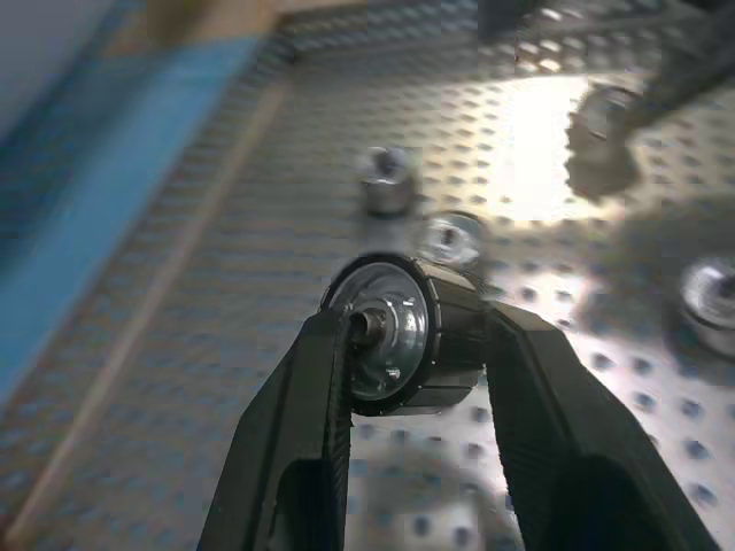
What is the distance between the roller at <403, 335> and point <115, 301>, measured point to point?
9.3 inches

Need to know the nearer one: point <323, 401> or point <425, 308>.
point <323, 401>

point <115, 301> further than 22 inches from cam
no

How much distance separates the camera from point <346, 300>?
4.2 inches

Where along the depth axis is the roller at <403, 335>, counting from the camera?
3.7 inches

